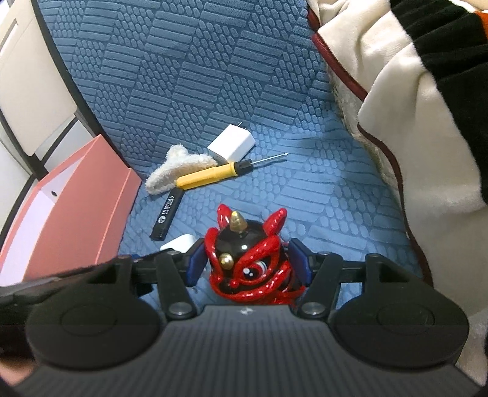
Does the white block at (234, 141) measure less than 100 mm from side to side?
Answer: Yes.
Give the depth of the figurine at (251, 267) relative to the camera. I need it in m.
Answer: It's 0.119 m away.
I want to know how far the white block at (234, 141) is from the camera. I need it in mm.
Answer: 305 mm or so.
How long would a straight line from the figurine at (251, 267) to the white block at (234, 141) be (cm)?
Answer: roughly 21.5 cm
